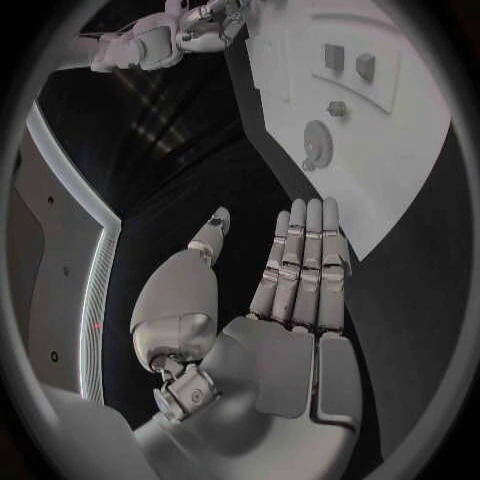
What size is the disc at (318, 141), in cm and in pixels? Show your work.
True span: about 5.9 cm
Opposite edges: (317, 168), (319, 120)
Span in pixels = sqrt((319 - 317)^2 + (168 - 120)^2) = 48 px
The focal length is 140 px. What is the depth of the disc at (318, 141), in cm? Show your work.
Depth = focal length * true span / span in pixels = 140 * 5.9 / 48 = 17.2 cm
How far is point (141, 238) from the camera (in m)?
1.05
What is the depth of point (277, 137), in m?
0.30
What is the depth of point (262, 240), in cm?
75.8
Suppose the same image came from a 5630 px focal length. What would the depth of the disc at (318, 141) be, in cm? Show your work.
Depth = focal length * true span / span in pixels = 5630 * 5.9 / 48 = 692.0 cm
